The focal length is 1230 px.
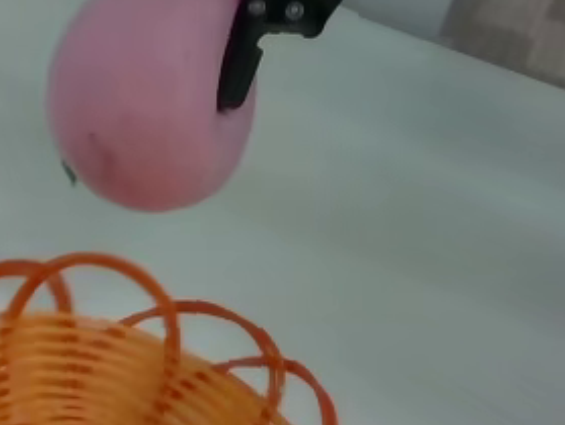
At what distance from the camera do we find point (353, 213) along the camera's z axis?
0.20 m

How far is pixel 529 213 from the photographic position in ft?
0.73

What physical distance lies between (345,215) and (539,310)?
0.03 meters

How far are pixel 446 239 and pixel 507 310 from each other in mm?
20

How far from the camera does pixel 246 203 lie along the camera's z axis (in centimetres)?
19.0

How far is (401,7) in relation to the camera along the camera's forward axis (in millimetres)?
317

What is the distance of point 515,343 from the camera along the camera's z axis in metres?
0.17

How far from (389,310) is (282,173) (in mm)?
41

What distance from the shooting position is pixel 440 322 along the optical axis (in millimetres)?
174

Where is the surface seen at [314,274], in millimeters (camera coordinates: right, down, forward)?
(5, 9, 176)

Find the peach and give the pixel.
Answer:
(146, 81)

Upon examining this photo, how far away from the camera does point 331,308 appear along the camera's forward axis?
0.17m

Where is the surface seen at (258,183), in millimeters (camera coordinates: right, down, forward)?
(-4, -5, 198)

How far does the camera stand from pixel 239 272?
169 millimetres
